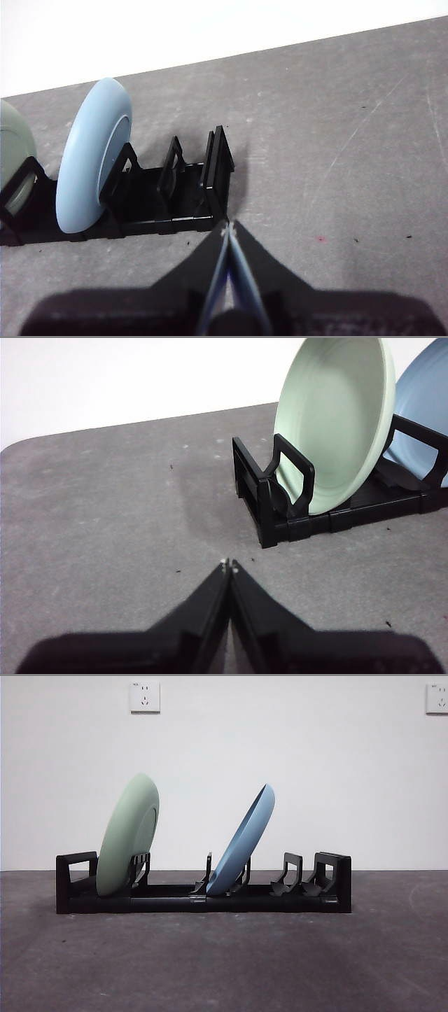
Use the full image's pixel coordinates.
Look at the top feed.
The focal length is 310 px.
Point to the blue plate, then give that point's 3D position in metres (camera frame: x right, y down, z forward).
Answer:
(92, 163), at (-0.143, -0.004, 0.329)

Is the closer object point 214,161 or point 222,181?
point 214,161

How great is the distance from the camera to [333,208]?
0.382 metres

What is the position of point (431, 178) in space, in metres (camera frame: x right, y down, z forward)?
(0.242, 0.013, 0.382)

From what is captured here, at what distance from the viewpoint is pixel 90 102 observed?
322 mm

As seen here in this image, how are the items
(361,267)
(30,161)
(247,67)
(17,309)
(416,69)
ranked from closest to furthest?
(361,267)
(17,309)
(30,161)
(416,69)
(247,67)

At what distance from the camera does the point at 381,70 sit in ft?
1.883

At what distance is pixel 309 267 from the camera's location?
33.6 cm

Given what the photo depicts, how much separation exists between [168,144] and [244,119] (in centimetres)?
14.2

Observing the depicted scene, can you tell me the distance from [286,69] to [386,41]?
210 millimetres

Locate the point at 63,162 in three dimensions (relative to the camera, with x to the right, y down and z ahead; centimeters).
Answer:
(-16.1, -0.4, 30.7)

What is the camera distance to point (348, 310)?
0.053 metres

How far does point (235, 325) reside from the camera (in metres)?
0.108

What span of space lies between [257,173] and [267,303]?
392 millimetres

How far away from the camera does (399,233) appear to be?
1.115 feet

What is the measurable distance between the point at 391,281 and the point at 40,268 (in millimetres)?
421

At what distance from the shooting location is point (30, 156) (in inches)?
18.90
